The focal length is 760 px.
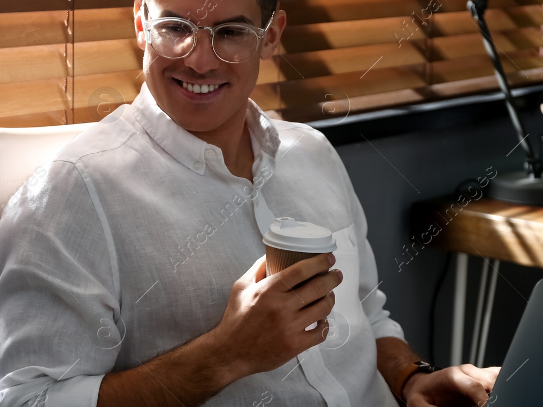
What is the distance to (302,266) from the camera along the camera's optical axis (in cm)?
95

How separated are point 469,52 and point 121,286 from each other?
1.68 m

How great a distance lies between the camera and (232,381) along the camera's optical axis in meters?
1.03

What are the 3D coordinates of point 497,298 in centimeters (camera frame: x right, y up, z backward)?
(72, -31, -250)

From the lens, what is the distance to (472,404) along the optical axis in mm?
1234

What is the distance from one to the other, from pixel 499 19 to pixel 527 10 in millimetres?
153

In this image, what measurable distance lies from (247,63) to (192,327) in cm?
44

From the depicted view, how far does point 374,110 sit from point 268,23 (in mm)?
937

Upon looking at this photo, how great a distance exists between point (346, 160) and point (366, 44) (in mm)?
339

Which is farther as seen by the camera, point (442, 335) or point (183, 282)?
point (442, 335)

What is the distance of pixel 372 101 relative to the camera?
7.18ft

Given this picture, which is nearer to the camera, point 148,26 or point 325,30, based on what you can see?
point 148,26

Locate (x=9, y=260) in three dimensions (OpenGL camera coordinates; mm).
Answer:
(-352, -77, -1005)

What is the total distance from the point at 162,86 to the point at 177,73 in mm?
37

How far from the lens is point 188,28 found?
118 centimetres

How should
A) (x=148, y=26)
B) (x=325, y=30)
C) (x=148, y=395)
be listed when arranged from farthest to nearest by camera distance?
(x=325, y=30), (x=148, y=26), (x=148, y=395)

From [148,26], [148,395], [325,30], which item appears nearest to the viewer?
[148,395]

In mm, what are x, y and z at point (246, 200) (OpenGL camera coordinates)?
(-41, 5, -1260)

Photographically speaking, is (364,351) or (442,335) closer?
(364,351)

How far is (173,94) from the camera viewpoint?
4.01ft

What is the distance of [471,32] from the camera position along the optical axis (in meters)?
2.43

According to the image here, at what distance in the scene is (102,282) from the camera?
106 centimetres

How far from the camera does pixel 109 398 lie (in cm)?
99
